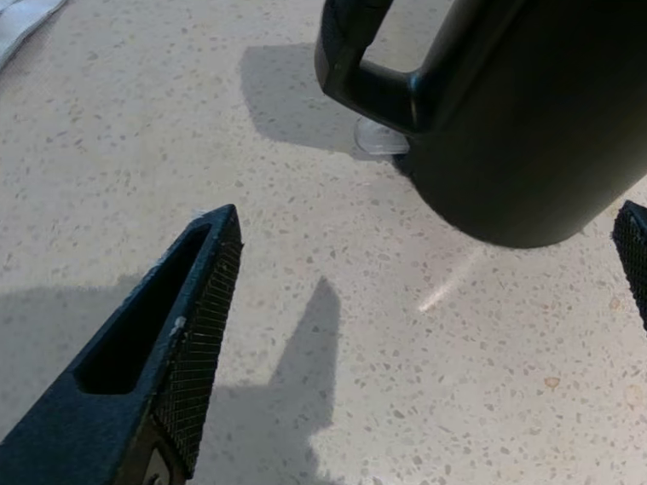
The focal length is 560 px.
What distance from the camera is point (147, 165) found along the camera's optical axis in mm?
299

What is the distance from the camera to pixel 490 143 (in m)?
0.243

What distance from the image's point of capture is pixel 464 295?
0.965 ft

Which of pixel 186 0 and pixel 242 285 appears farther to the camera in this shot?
pixel 186 0

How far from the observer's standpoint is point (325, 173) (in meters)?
0.309

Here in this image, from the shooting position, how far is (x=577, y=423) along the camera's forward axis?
0.277 m

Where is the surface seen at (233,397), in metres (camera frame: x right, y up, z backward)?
(-0.042, -0.074, -0.266)

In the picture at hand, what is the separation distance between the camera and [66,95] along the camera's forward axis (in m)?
0.308

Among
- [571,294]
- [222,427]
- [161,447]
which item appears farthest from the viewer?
[571,294]

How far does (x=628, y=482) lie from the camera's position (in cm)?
27.0

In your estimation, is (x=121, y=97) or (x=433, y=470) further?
(x=121, y=97)

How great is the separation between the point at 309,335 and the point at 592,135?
0.161 m

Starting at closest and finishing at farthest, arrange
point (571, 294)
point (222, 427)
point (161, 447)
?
1. point (161, 447)
2. point (222, 427)
3. point (571, 294)

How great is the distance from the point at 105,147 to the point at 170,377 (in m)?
0.240

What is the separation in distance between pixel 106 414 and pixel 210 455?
194 mm

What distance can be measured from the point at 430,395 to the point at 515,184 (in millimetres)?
114

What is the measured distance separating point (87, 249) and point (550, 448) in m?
0.255

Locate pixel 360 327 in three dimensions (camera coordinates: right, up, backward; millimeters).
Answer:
(20, -44, -283)

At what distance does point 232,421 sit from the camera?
10.34 inches

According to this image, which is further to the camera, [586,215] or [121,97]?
[121,97]

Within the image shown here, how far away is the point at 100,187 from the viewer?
0.293 meters

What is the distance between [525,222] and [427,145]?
6.5 cm

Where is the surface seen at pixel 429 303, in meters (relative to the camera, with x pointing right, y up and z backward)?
(0.057, -0.033, -0.291)
